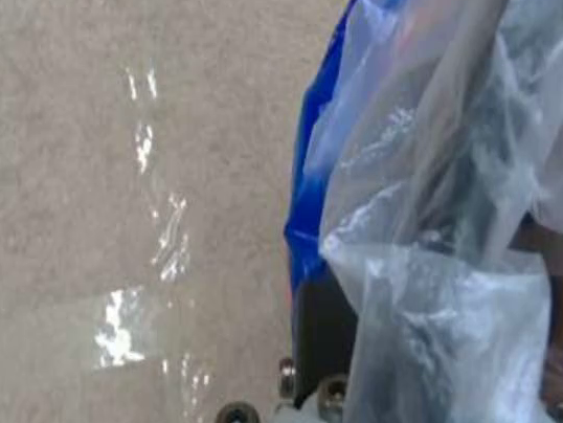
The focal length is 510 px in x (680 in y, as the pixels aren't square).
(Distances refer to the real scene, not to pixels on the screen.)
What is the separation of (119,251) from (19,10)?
6.09 inches

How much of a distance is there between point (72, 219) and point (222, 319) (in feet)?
0.414

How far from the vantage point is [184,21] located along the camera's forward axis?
1.359 ft

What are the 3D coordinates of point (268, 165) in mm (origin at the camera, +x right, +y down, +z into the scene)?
(-9, -27, 411)

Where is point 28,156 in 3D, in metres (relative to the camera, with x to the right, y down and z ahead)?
(-0.189, -0.030, 0.398)

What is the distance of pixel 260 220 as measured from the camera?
0.407 meters

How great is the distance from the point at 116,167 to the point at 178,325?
10.2 centimetres

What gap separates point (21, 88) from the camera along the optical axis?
0.402m

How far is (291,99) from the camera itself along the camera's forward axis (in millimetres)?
416

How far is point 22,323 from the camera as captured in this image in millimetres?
389

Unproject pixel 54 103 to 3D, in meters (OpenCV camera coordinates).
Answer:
(-0.170, -0.061, 0.403)

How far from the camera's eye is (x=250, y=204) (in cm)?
40.8

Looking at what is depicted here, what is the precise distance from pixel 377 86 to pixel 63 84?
338mm

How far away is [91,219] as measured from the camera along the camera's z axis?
398 millimetres

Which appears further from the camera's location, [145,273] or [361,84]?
[145,273]

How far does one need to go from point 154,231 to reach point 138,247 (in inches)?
0.58

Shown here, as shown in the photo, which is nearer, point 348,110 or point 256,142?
point 348,110

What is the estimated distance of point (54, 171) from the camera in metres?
0.399

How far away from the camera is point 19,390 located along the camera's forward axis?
1.264ft

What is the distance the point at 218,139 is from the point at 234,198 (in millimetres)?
37

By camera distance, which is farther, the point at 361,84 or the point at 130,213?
the point at 130,213
